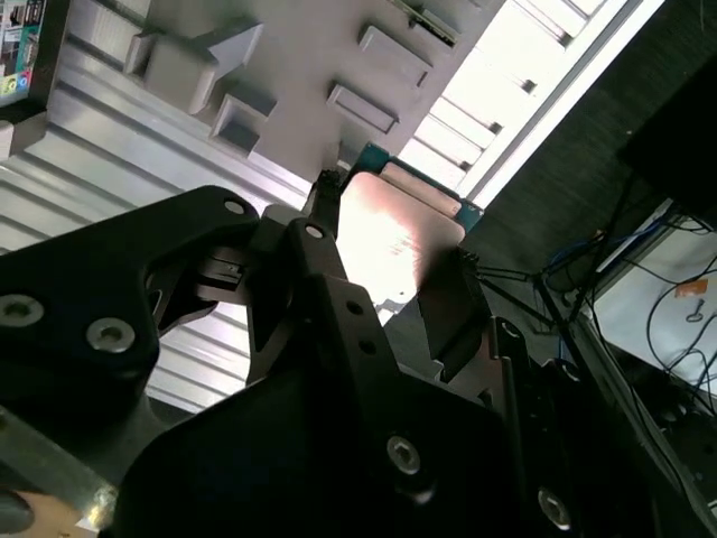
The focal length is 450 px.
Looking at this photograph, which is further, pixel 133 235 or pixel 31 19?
pixel 31 19

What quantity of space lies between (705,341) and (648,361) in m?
0.18

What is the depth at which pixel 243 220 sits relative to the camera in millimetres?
103

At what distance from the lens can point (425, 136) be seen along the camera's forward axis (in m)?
0.38

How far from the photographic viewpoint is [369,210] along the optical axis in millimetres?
139

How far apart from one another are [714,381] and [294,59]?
6.027 ft

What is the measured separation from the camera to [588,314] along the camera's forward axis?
1.21m

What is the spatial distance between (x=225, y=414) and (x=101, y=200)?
1.393 ft

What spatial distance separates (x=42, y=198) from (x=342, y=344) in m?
0.46

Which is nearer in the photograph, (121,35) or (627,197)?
(121,35)

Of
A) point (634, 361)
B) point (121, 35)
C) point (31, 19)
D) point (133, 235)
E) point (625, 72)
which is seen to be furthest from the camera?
point (634, 361)

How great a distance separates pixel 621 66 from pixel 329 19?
1.08m

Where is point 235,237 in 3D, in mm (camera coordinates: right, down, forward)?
(-28, -7, 102)

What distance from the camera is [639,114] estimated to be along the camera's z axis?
1168 mm

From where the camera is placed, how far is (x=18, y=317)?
2.36 inches

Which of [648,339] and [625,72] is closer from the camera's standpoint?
[625,72]

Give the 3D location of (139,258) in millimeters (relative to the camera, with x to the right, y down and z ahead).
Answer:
(-39, -2, 79)

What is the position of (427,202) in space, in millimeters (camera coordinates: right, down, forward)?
(22, -20, 139)

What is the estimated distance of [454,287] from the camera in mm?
140

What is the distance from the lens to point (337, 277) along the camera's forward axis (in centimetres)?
9.2

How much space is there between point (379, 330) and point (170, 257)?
0.04 meters

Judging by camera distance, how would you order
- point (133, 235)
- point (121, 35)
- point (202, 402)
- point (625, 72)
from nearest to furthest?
1. point (133, 235)
2. point (121, 35)
3. point (202, 402)
4. point (625, 72)

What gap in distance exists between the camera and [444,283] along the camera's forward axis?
14.5 centimetres
